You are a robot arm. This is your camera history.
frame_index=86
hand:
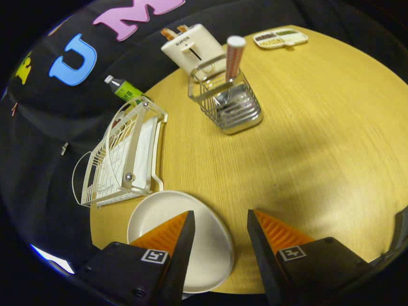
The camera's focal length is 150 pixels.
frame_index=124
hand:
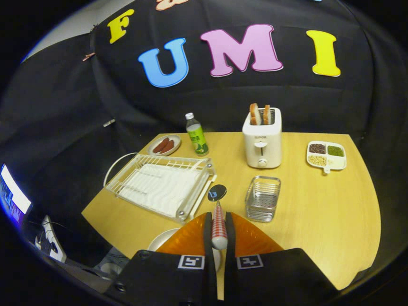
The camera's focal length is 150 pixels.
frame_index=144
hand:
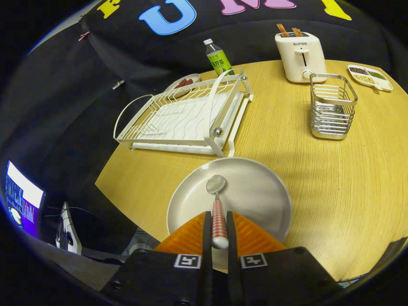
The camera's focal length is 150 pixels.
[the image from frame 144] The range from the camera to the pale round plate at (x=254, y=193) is 0.204 metres.
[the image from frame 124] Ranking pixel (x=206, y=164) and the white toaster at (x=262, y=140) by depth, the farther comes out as pixel (x=206, y=164).
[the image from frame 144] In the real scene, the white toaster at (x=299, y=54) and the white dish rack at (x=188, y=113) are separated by 0.372 metres, point to point.
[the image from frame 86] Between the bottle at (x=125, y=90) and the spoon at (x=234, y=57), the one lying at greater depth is the bottle.
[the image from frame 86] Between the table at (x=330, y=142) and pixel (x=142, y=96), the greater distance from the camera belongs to pixel (x=142, y=96).
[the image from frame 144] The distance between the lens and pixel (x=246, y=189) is 0.215 metres.
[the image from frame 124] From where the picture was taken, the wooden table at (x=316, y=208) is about 0.297 metres away.
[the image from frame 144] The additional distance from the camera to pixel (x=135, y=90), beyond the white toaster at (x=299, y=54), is 0.746 metres.
